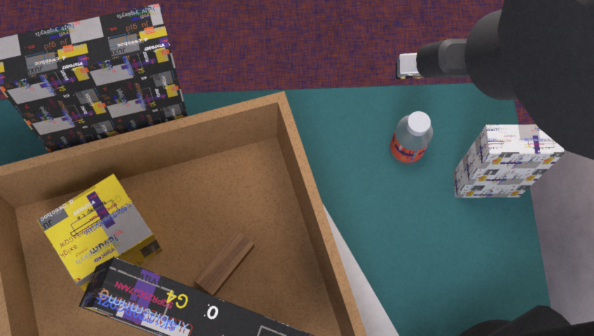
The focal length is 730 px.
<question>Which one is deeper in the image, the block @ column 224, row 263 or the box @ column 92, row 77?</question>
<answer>the block</answer>
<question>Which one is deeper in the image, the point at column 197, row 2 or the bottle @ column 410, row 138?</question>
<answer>the point at column 197, row 2</answer>
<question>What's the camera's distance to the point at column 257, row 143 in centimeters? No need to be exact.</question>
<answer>105 centimetres</answer>
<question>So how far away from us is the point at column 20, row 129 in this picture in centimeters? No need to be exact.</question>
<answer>105 centimetres</answer>
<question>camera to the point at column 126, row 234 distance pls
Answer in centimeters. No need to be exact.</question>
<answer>91 centimetres</answer>
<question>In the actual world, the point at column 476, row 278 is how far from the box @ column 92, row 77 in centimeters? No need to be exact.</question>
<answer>57 centimetres</answer>
